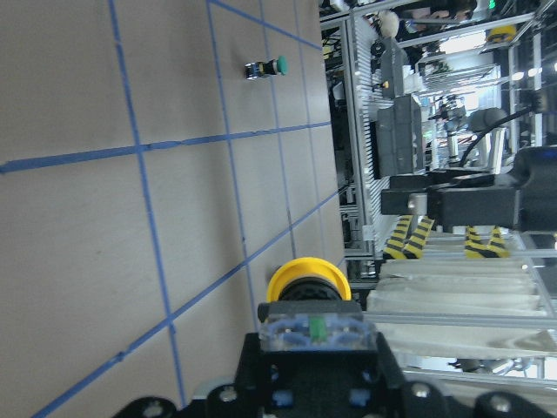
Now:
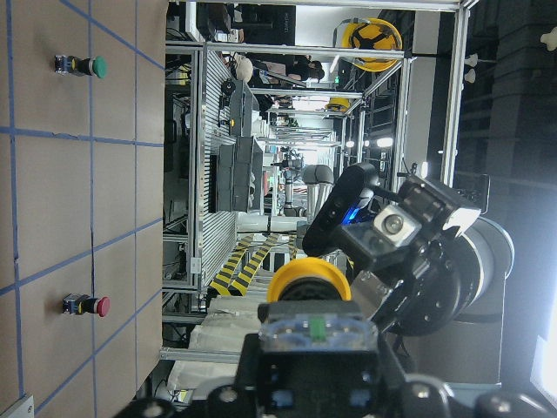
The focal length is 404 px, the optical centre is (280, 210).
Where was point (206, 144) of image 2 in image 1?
[364, 112]
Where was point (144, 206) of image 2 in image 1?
[323, 183]
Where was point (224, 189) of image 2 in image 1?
[387, 153]
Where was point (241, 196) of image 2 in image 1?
[405, 158]
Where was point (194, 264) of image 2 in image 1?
[366, 231]
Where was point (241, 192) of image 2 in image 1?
[405, 154]
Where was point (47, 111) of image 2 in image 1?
[246, 115]
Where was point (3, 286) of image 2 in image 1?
[239, 263]
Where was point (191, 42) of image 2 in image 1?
[336, 13]
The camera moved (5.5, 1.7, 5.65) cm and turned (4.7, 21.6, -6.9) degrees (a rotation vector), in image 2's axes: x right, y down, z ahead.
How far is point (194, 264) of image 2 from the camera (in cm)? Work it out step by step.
Same point in image 1: (366, 231)
Lens distortion: small
Corrected for the turn = (366, 231) rotated by (-4.7, -21.6, 6.9) degrees = (207, 265)
Parallax in x = 207 − 194 = 13 px
Pixels from centre = 207 − 280 = -73 px
Depth = (focal length × move right − pixels from centre × move ahead) / parallax = (404 × 5.5 − (-73) × 5.65) / 13 = (2222 − (-412.45)) / 13 = 2634.45 / 13 = 202.6 cm
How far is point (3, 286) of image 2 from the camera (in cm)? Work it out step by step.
Same point in image 1: (239, 263)
Lens distortion: small
Corrected for the turn = (239, 263) rotated by (-4.7, -21.6, 6.9) degrees = (59, 290)
Parallax in x = 59 − 3 = 56 px
Pixels from centre = 59 − 280 = -221 px
Depth = (focal length × move right − pixels from centre × move ahead) / parallax = (404 × 5.5 − (-221) × 5.65) / 56 = (2222 − (-1248.65)) / 56 = 3470.65 / 56 = 62.0 cm
